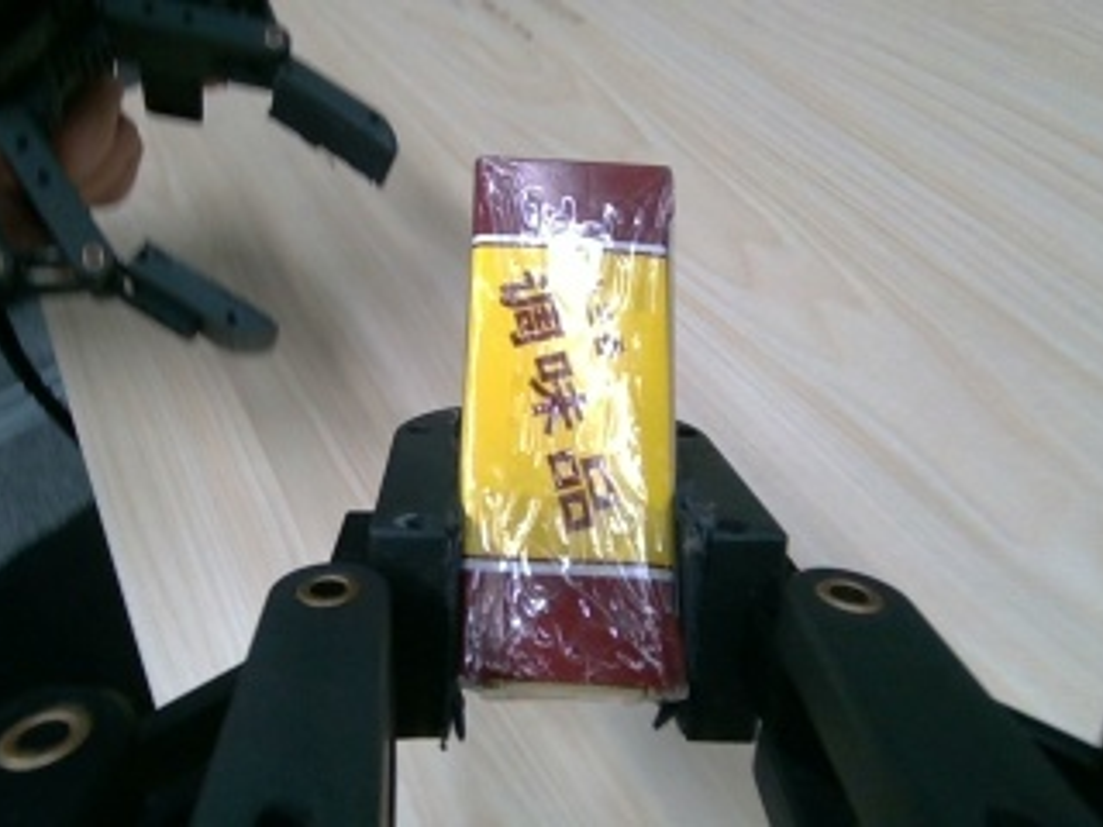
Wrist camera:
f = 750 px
In reality, the red-and-yellow plastic-wrapped box is 0.9 in wide.
In this image, the depth of the red-and-yellow plastic-wrapped box is roughly 3.3 in.
The longest side of the red-and-yellow plastic-wrapped box is approximately 2.4 in.
